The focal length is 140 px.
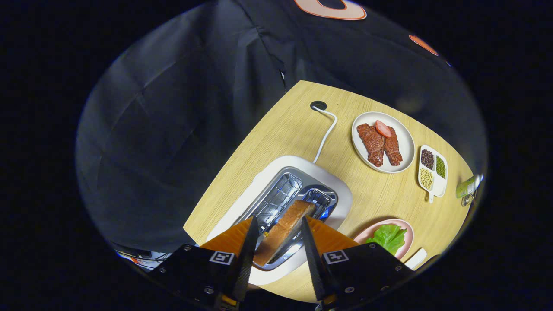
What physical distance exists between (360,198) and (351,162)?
0.351 ft

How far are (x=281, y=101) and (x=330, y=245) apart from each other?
52.7 cm

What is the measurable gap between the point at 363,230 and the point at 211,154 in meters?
0.84

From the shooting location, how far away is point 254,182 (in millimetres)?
182

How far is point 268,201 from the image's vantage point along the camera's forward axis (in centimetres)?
17.2

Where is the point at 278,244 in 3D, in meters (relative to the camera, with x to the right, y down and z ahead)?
(-0.002, 0.083, 0.103)

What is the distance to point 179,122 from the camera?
1.762 ft

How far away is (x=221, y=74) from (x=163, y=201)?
2.863ft

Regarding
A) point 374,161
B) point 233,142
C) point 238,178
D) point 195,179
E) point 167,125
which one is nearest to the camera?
point 374,161

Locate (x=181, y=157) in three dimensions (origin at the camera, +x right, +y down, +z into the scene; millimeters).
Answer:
(-534, -23, 626)

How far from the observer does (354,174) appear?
1.036 ft

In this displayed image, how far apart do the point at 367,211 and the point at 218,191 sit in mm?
400

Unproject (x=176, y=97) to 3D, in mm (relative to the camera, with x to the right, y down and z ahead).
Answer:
(-479, -334, 453)

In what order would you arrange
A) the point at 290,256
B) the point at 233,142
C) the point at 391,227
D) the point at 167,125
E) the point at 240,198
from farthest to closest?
the point at 233,142 → the point at 167,125 → the point at 391,227 → the point at 240,198 → the point at 290,256

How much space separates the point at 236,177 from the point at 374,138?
0.40m

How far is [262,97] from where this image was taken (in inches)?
31.21

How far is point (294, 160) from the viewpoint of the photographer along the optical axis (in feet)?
0.60

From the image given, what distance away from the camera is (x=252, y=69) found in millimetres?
606

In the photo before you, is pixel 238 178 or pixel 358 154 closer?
pixel 358 154

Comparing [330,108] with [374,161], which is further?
[330,108]

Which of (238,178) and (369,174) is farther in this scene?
(238,178)

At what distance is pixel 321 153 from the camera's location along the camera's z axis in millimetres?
362

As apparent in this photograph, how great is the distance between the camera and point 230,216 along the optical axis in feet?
0.55
